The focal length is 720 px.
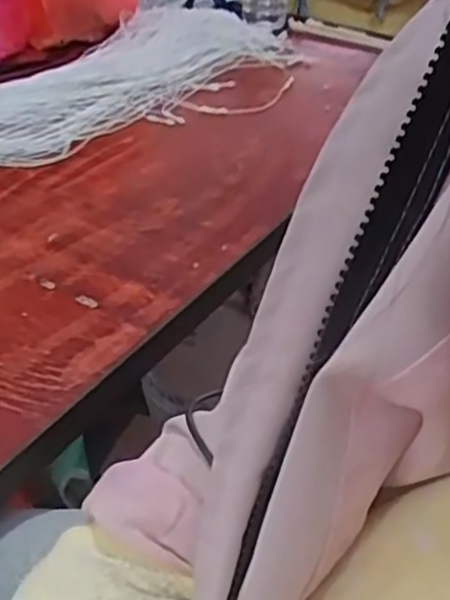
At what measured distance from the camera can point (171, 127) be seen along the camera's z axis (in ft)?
2.569

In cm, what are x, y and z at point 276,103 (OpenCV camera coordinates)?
(5.8, -21.9, 85.3)

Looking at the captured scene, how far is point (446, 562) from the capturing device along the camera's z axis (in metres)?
0.190

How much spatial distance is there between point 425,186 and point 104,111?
64.6 centimetres

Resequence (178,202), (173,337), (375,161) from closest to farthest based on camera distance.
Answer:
(375,161) < (173,337) < (178,202)

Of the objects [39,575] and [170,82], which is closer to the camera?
[39,575]

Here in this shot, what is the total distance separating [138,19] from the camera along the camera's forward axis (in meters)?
1.007

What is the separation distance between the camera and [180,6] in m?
1.090

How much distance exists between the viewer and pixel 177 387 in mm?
600

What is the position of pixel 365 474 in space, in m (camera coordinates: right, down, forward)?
(0.038, 0.048, 0.193)

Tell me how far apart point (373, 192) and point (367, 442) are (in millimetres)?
67

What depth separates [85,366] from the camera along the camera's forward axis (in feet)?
1.549

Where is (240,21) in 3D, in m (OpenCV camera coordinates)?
(0.021, -0.378, 1.053)

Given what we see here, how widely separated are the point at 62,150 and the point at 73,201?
4.16 inches

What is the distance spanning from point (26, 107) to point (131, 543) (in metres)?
0.574

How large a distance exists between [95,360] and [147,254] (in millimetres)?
127

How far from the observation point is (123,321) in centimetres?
51.2

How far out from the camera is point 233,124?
0.802 meters

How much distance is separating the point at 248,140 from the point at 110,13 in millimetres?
492

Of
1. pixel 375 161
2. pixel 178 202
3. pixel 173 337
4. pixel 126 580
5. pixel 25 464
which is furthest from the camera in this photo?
pixel 178 202

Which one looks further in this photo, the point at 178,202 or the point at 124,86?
the point at 124,86

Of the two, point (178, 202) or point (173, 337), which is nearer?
point (173, 337)

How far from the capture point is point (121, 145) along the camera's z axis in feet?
2.431
